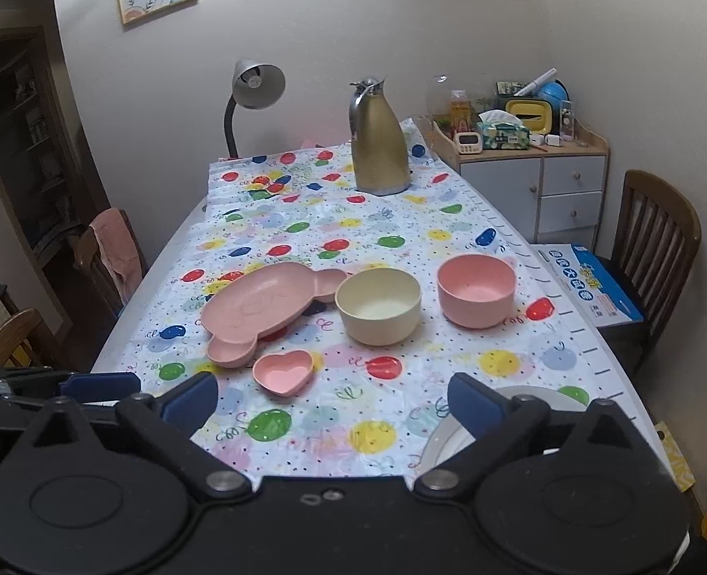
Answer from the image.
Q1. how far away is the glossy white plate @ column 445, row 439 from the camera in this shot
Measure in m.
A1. 0.315 m

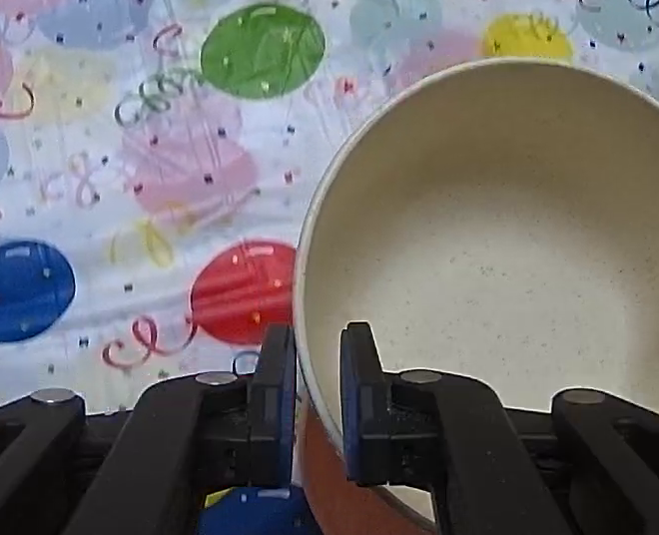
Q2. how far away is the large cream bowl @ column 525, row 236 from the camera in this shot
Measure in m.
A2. 0.187 m

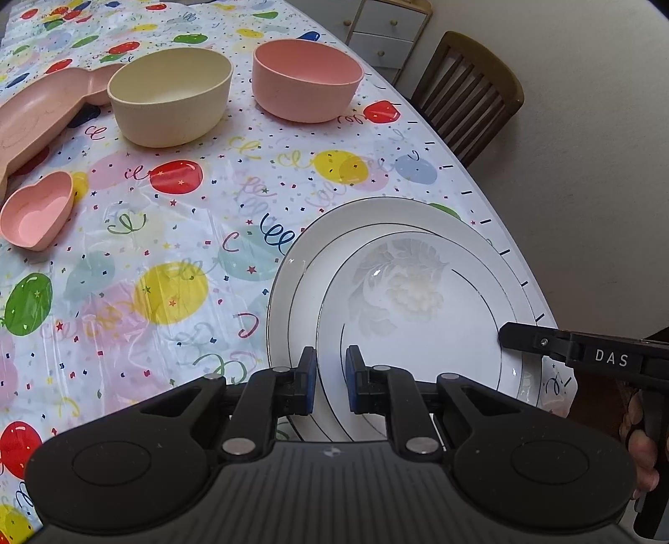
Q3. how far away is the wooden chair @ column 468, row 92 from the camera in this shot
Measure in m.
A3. 0.806 m

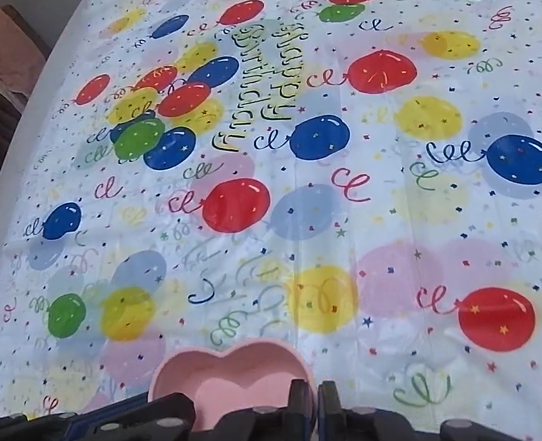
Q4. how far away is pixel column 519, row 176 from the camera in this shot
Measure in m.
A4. 0.237 m

